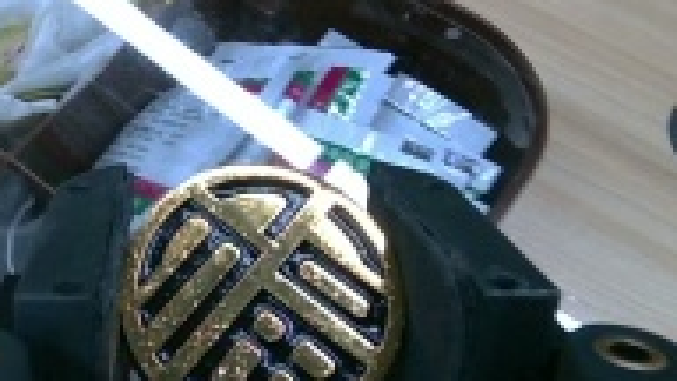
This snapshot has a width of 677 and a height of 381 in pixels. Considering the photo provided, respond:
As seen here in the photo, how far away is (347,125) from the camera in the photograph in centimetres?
24.8

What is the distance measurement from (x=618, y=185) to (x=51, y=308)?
27.3 cm

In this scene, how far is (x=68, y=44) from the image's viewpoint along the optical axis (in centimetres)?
24.9

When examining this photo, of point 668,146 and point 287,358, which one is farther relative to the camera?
point 668,146

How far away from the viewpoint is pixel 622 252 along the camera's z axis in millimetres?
296

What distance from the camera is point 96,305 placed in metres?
0.070

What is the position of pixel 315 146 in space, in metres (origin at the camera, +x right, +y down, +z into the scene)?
(-0.008, -0.014, 0.244)

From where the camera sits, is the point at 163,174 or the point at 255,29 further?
the point at 255,29

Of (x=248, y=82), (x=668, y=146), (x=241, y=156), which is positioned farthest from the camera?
(x=668, y=146)

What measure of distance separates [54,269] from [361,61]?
20.0 centimetres

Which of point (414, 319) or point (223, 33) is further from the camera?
point (223, 33)

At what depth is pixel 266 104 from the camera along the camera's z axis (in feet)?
0.798

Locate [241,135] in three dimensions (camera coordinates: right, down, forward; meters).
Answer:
(-0.031, -0.017, 0.238)

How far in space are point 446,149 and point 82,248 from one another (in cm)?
18.9

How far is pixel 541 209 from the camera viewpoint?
0.299 metres

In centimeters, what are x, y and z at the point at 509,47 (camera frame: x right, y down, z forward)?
(5.1, -4.4, 25.1)

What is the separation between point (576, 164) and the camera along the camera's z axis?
311 mm

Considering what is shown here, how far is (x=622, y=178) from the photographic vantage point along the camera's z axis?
31.1 cm

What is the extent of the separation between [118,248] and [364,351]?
3.0 centimetres

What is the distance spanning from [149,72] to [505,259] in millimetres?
208

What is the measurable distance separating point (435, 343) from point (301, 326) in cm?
1.5

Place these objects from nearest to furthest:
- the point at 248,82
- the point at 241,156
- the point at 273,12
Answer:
the point at 241,156
the point at 248,82
the point at 273,12

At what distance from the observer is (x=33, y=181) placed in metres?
0.221
